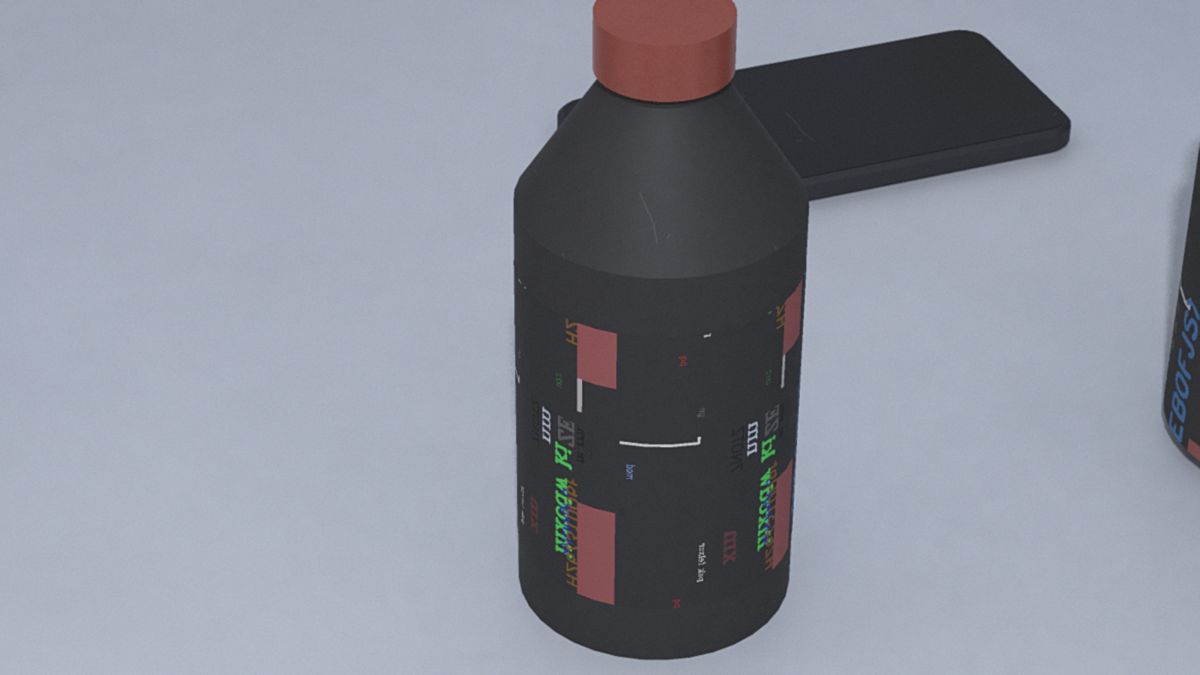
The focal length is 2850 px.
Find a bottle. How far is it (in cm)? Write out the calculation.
Location: (658, 346)
Opposite edges: (514, 330), (802, 330)
Size in pixels = 802 - 514 = 288 px
Real size ≈ 6.3 cm
Distance = focal length × real size / size in pixels = 2850 × 6.3 / 288 = 62.3 cm
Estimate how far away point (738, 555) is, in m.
0.64
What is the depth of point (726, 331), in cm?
59.9
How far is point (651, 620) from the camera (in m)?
0.64
